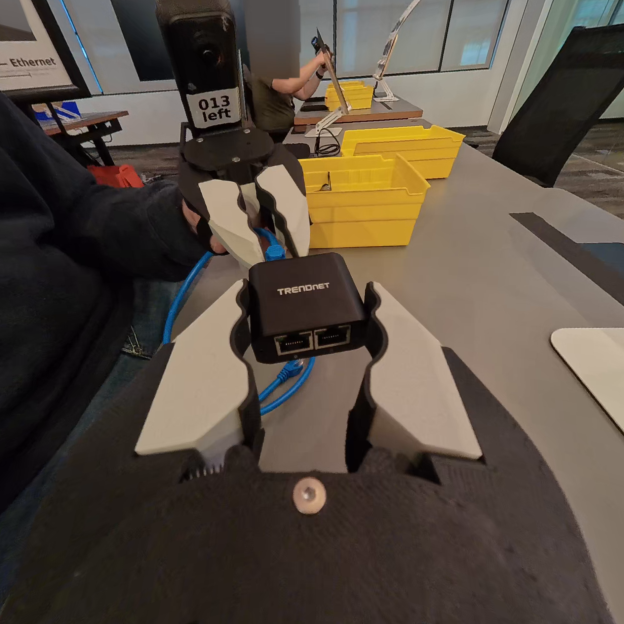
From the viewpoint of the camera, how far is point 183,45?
0.164 m

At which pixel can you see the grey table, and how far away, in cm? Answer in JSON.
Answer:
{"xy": [474, 283], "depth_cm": 39.3}

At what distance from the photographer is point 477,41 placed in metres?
3.795

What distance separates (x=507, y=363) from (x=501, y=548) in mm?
302

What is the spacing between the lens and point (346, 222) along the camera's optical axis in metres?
0.443

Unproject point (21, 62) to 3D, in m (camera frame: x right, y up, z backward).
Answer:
(-0.566, 0.485, -0.511)

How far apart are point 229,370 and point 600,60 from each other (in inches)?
58.81

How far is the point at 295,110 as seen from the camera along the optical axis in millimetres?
2930

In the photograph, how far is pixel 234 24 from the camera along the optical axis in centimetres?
16.5

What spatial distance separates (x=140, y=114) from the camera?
4.390m

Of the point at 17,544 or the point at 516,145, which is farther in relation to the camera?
the point at 516,145

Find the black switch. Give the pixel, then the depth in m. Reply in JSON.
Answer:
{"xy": [300, 301], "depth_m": 0.121}

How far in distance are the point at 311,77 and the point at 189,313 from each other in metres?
2.112

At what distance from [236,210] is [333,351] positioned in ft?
0.410

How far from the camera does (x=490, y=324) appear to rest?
331 mm

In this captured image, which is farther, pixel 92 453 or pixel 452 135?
pixel 452 135

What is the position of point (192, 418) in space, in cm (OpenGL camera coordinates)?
(-3.0, -2.6, -6.7)

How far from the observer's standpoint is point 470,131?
4335 mm

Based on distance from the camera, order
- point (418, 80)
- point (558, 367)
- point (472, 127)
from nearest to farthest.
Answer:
point (558, 367) < point (418, 80) < point (472, 127)
